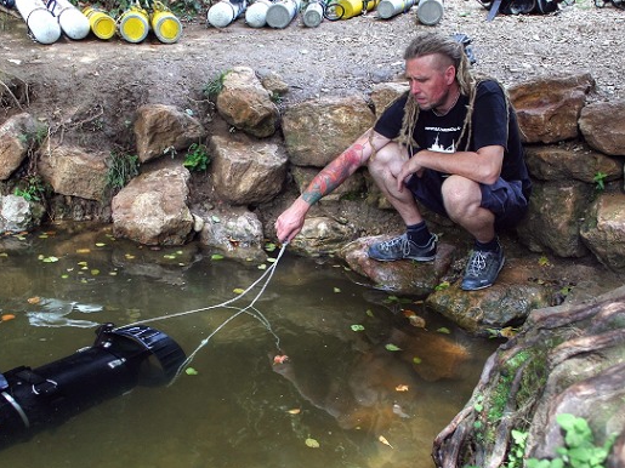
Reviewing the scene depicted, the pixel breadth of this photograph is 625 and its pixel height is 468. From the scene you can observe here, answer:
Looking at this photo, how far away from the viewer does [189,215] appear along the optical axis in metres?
5.03

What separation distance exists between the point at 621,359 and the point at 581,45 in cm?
440

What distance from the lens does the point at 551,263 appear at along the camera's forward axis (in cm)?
445

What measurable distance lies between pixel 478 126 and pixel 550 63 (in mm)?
2399

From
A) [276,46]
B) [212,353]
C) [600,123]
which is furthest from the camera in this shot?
[276,46]

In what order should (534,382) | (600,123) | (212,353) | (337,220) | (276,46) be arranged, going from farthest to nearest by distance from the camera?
(276,46), (337,220), (600,123), (212,353), (534,382)

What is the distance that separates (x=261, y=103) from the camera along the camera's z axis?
530cm

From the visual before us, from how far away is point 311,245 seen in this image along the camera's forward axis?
16.3 ft

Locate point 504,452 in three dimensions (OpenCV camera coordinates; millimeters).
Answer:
(647, 742, 2365)

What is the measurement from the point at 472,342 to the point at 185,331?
161 centimetres

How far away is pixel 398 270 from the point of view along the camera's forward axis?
449 cm

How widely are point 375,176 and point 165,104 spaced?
6.59 feet

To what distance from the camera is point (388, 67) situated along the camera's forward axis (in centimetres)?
603

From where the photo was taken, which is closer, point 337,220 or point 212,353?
point 212,353

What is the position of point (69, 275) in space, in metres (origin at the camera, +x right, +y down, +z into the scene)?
(-1.61, 0.28, 4.47)

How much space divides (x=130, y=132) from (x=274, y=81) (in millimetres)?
1249

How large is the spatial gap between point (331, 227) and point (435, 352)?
152 centimetres

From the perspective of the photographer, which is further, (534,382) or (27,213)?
(27,213)

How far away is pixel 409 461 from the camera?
9.58ft

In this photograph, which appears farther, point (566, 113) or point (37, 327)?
point (566, 113)

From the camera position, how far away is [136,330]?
335cm

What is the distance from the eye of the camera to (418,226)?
4.44m

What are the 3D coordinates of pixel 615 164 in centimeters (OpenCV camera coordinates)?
(183, -42, 432)
